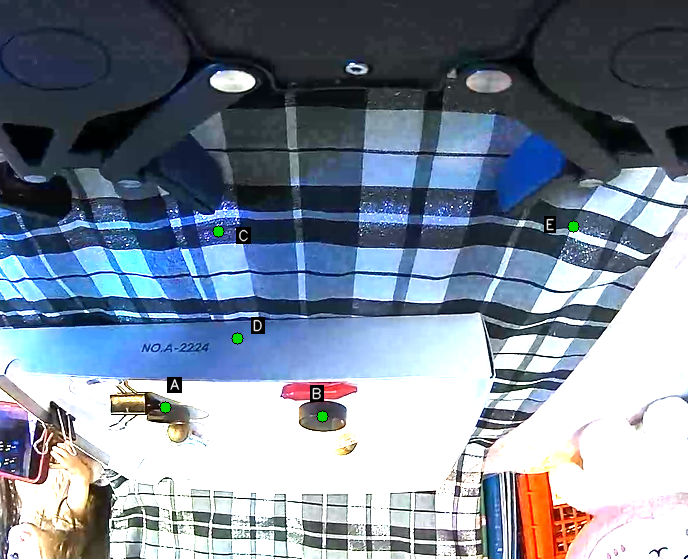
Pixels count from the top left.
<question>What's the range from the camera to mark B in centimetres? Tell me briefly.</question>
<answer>About 28.8 cm from the camera.</answer>
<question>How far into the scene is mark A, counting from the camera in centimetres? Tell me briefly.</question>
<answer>29.3 cm from the camera.</answer>
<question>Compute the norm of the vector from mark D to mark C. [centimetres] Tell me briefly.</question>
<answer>Roughly 6.1 cm in a straight line.</answer>
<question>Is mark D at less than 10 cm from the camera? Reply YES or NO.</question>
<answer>NO</answer>
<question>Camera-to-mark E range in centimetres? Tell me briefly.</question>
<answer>16.1 cm.</answer>
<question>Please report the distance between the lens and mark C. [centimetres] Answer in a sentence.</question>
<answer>I'd estimate 17.3 cm.</answer>
